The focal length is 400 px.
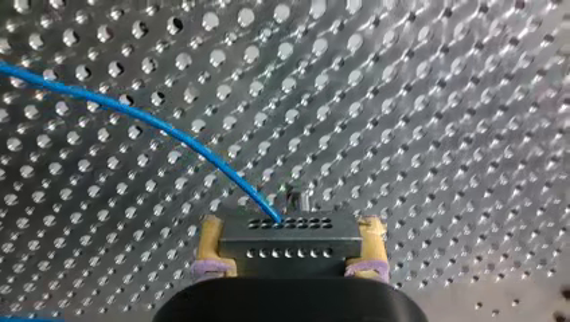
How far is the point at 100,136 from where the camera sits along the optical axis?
10.23 inches

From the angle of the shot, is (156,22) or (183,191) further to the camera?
(183,191)

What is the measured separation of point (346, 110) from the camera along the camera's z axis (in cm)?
25.2

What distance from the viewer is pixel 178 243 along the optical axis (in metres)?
0.301

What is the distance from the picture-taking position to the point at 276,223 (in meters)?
0.121

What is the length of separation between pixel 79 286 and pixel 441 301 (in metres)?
0.289

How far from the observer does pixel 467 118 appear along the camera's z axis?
254mm

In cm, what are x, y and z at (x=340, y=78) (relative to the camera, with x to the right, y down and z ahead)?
(3.2, -5.6, 24.2)

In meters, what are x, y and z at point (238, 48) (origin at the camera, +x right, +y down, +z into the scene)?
(-0.028, -0.071, 0.233)

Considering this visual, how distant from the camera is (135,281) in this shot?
317 mm

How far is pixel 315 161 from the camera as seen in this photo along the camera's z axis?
26.9 cm

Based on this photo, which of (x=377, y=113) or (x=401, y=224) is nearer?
(x=377, y=113)

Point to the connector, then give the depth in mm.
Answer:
(289, 236), 115 mm

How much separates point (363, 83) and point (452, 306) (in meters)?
0.206

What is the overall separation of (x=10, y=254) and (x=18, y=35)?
168mm

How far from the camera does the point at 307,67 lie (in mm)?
238

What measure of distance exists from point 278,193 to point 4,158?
18.3 cm

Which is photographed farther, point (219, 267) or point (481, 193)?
point (481, 193)
